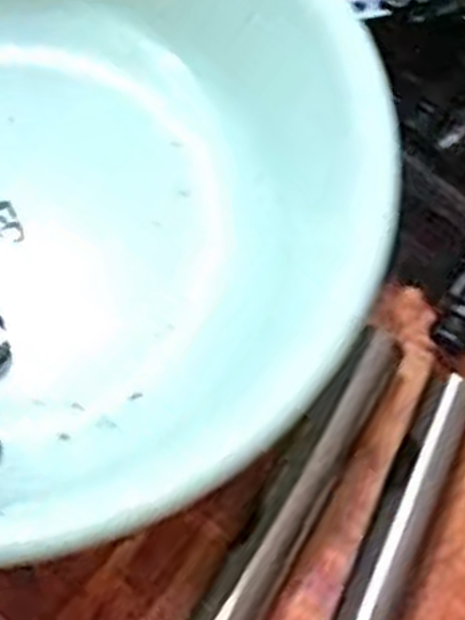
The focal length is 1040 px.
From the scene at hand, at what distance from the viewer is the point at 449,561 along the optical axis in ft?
1.386

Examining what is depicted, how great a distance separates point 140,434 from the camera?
1.418 ft

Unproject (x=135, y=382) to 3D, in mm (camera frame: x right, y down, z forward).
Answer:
(-40, 30, 437)

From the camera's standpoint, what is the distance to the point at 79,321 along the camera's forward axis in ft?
1.472

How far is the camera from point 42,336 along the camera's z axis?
1.452 feet

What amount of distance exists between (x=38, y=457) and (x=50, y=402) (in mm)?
23

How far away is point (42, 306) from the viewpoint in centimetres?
44.9

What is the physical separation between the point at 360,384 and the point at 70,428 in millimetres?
120

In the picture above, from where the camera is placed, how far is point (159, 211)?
46.7 cm

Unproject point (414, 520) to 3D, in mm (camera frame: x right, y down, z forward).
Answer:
(70, 80, 408)

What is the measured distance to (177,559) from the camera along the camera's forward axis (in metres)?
0.415

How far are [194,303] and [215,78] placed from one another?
106 mm

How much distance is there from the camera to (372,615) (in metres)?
0.396

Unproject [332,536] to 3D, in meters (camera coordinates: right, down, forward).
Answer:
(0.039, 0.089, 0.422)

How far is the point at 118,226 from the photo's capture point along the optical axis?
467 millimetres

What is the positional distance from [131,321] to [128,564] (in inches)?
3.94
